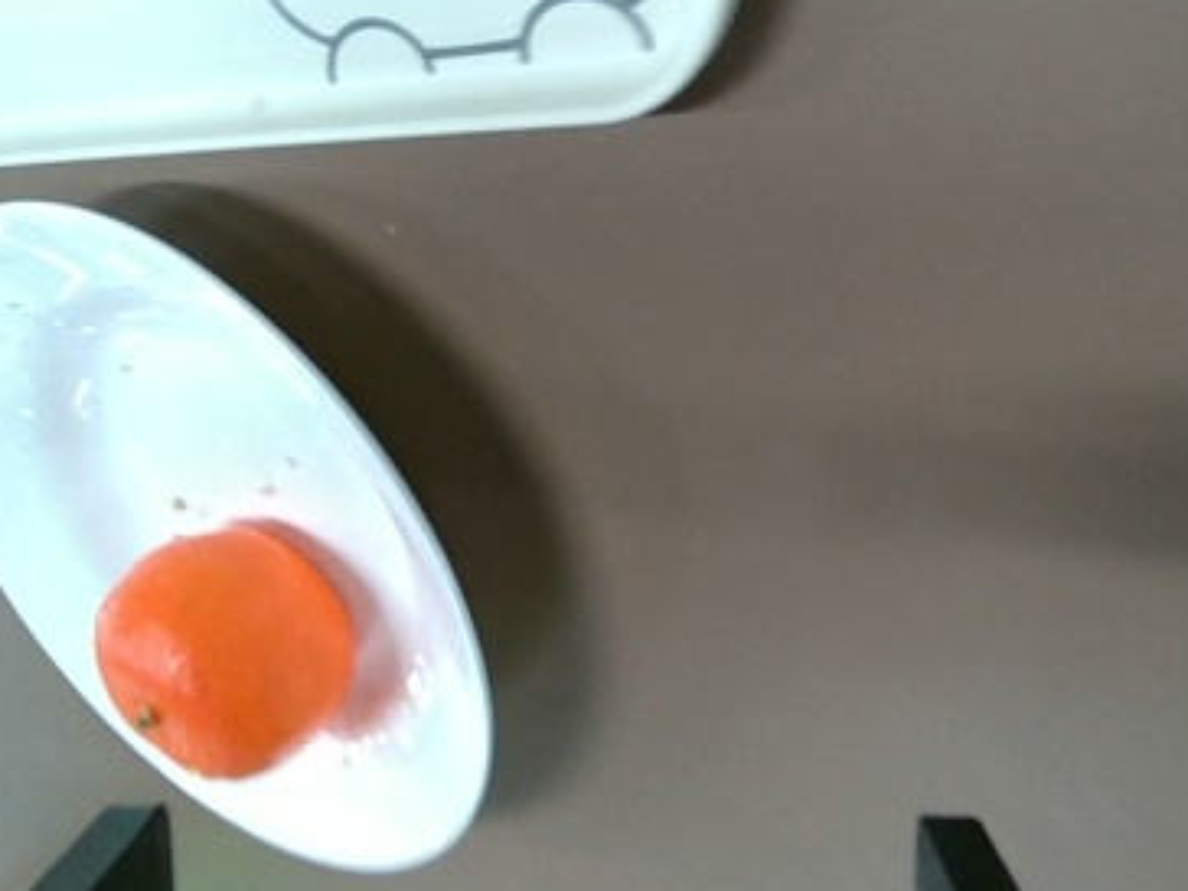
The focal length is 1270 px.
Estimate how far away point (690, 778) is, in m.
0.342
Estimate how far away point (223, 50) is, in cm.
30.2
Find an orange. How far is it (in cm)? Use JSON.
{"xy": [226, 631], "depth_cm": 35.0}
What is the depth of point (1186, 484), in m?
0.229
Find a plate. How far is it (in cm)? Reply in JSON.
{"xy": [112, 403], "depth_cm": 39.8}
